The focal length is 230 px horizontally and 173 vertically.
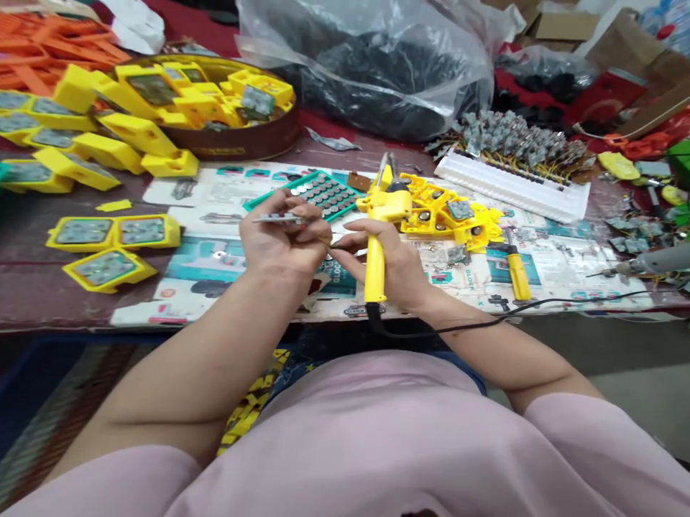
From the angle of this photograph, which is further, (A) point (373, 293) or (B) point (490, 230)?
(B) point (490, 230)

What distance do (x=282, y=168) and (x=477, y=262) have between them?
13.86 inches

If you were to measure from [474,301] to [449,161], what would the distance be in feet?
1.05

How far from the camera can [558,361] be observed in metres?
0.18

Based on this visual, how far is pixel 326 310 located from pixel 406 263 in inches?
5.30

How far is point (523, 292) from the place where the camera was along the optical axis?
259mm

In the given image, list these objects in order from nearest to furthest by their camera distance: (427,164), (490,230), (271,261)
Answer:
(271,261), (490,230), (427,164)

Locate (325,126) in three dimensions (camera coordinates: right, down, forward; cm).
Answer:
(-3.0, -31.5, 43.4)

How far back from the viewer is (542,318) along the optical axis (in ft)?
2.76

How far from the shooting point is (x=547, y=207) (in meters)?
0.32

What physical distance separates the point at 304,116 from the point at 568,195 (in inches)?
20.44

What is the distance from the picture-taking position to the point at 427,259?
30.7 cm

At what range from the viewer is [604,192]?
359 millimetres

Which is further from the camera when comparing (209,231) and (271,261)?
(209,231)

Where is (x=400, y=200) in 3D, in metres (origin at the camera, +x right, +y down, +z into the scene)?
(0.054, -0.075, 0.213)

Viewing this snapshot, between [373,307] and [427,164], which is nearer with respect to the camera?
[373,307]

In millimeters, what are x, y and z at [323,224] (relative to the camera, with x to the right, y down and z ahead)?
(-18, -44, 233)

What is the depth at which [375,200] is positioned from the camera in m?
0.22

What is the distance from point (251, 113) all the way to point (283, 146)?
6.5cm

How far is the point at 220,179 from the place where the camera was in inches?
14.85

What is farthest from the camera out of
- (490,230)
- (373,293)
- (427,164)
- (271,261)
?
(427,164)

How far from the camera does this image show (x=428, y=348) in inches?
14.76

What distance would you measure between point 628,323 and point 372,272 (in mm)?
1541
